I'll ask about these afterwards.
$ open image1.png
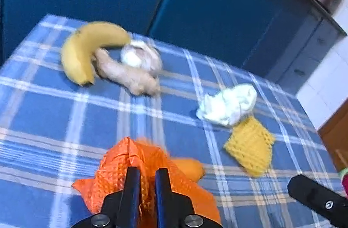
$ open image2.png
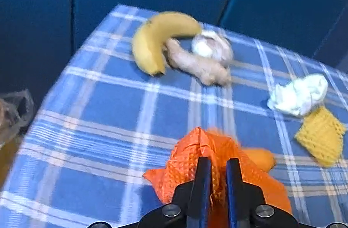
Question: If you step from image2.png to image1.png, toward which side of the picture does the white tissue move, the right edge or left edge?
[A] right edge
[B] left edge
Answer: [B]

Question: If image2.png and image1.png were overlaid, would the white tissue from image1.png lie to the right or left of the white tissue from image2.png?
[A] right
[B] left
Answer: [B]

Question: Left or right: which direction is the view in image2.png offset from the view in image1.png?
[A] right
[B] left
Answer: [B]

